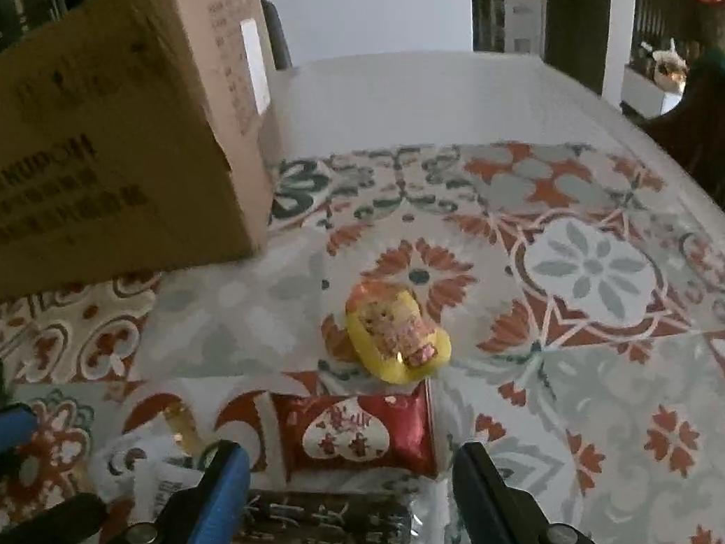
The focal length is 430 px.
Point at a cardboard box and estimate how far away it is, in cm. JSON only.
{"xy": [101, 147], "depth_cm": 15.8}
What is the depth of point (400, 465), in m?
0.128
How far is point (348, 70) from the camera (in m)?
0.437
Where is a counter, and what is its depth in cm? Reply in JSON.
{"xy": [415, 84], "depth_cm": 38.1}
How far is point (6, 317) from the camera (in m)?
0.226
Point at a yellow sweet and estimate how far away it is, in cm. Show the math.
Position in the image: (394, 335)
Endpoints: (353, 291), (429, 376)
Span in the image = sqrt((429 - 353)^2 + (376 - 291)^2) = 114 px
True span ≈ 4.5 cm
Depth = focal length * true span / span in the image = 430 * 4.5 / 114 = 17.0 cm
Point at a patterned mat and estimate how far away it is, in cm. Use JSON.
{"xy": [611, 273], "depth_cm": 18.7}
